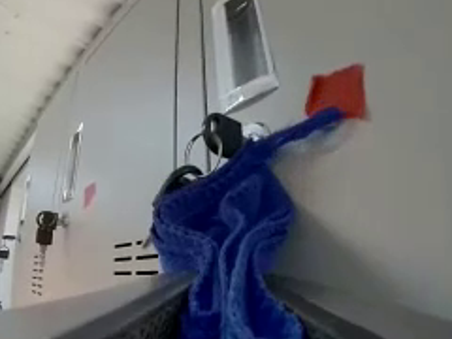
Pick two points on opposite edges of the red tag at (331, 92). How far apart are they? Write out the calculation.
Real size ≈ 2.6 cm
Edge pixels: (309, 92), (364, 92)
Apparent size = 364 - 309 = 55 px
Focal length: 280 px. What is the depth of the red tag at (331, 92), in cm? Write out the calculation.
Depth = focal length * real size / apparent size = 280 * 2.6 / 55 = 13.2 cm
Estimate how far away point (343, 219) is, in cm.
11.1
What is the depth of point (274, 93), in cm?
15.5
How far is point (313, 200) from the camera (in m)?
0.123
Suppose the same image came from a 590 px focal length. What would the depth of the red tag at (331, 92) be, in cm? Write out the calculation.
Depth = focal length * real size / apparent size = 590 * 2.6 / 55 = 27.9 cm
